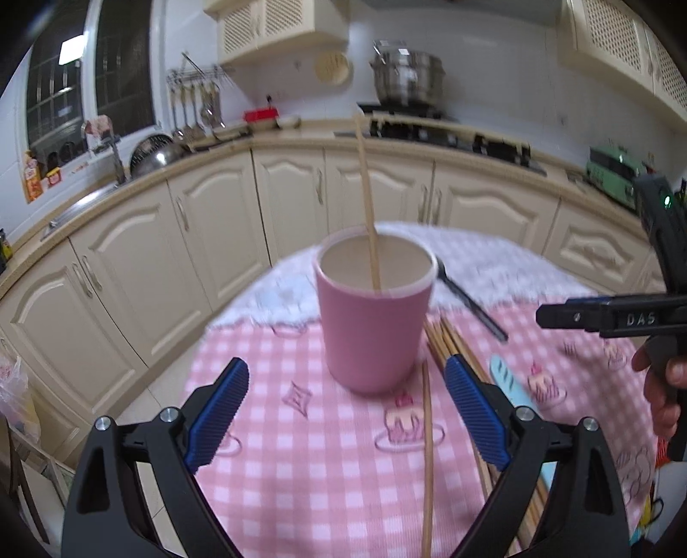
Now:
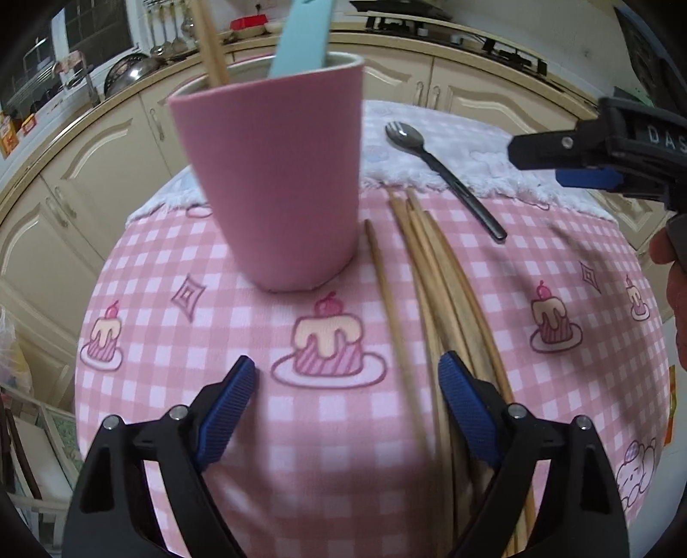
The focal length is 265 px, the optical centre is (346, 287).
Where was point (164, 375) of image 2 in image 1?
[288, 455]
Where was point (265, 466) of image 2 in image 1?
[378, 502]
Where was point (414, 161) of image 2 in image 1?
[440, 287]
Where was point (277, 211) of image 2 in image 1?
[388, 351]
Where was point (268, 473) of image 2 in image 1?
[381, 506]
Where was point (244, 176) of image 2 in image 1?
[378, 334]
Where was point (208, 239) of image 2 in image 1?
[302, 355]
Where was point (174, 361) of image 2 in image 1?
[296, 445]
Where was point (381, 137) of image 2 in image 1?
hidden
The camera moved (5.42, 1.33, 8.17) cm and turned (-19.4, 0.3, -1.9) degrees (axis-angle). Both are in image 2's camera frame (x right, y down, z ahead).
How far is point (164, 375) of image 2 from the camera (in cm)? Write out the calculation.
Same point in image 1: (288, 455)
Lens distortion: too large to triangulate
Depth by eye ~ 11.6 cm
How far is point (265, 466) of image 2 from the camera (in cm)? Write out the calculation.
Same point in image 1: (378, 502)
Lens distortion: too large to triangulate
Depth by eye ~ 9.6 cm
